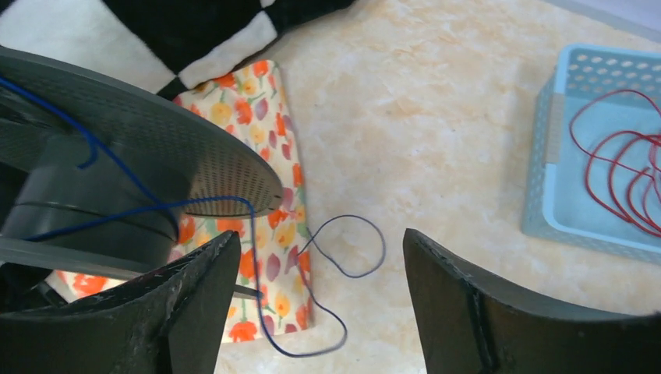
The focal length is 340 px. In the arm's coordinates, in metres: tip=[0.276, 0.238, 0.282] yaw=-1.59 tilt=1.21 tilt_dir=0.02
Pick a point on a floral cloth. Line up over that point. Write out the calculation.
Floral cloth: at (237, 100)
Going straight down, the gripper lands at: (349, 281)
Gap right in the image ~ -0.149 m
Gap up in the image ~ 0.238 m
Image right, in the arm's axes = (cos(yaw), sin(yaw)) = (cos(-1.59), sin(-1.59)) = (-0.019, -1.000)
Image up, in the arm's axes = (-sin(yaw), cos(yaw)) = (1.000, -0.019)
Move = gap right * image right + gap up * image up = -0.149 * (-0.019, -1.000) + 0.238 * (1.000, -0.019) = (0.241, 0.144) m
Target = tip + move = (0.276, 0.238) + (0.241, 0.144) = (0.517, 0.382) m
Distance to move = sqrt(0.241**2 + 0.144**2) = 0.281 m
Lined up to begin with (within 0.02 m)? 0.281 >= 0.02, so no
